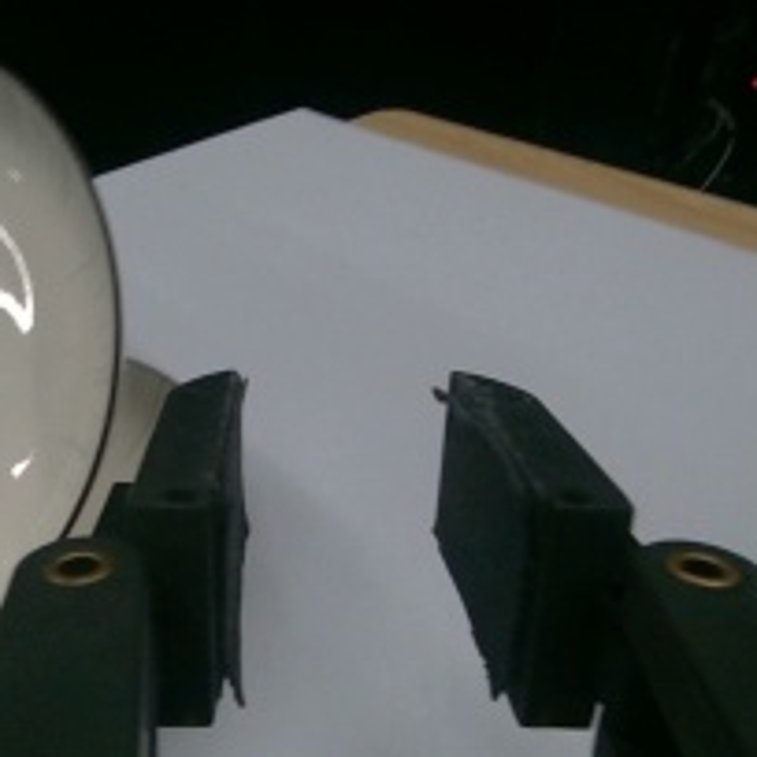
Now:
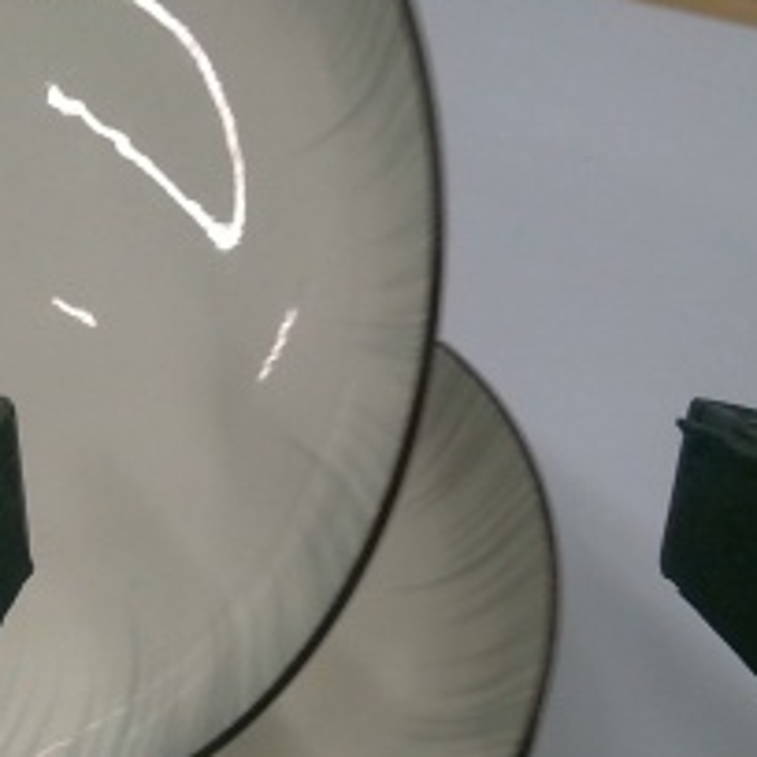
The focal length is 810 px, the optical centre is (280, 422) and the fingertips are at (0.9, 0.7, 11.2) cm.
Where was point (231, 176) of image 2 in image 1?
[24, 290]
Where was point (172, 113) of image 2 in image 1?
out of view
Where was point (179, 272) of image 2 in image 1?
out of view
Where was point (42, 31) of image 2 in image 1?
out of view
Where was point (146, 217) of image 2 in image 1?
out of view
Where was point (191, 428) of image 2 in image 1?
[4, 429]
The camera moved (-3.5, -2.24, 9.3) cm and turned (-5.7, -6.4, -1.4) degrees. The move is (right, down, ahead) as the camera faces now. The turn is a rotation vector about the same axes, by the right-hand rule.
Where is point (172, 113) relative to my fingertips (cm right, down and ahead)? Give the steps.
Same point in image 1: out of view, so can't triangulate
Depth by eye ~ 13.7 cm
Right of the camera = (x - centre x) * depth / focal length = (172 - 280) * 13.7 / 810 = -1.8 cm
Down from the camera = (y - centre y) * depth / focal length = (113 - 422) * 13.7 / 810 = -5.2 cm
Offset = (right, down, depth) - fingertips = (-1.8, -5.2, 13.7) - (0.9, 0.7, 11.2) = (-2.7, -5.9, 2.5) cm
If I closed now, would that point be between the fingertips? no
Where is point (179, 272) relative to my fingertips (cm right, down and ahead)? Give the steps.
Same point in image 1: out of view, so can't triangulate
Depth by eye ~ 13.9 cm
Right of the camera = (x - centre x) * depth / focal length = (179 - 280) * 13.9 / 810 = -1.7 cm
Down from the camera = (y - centre y) * depth / focal length = (272 - 422) * 13.9 / 810 = -2.6 cm
Offset = (right, down, depth) - fingertips = (-1.7, -2.6, 13.9) - (0.9, 0.7, 11.2) = (-2.6, -3.3, 2.7) cm
If I closed now, would that point be between the fingertips? no
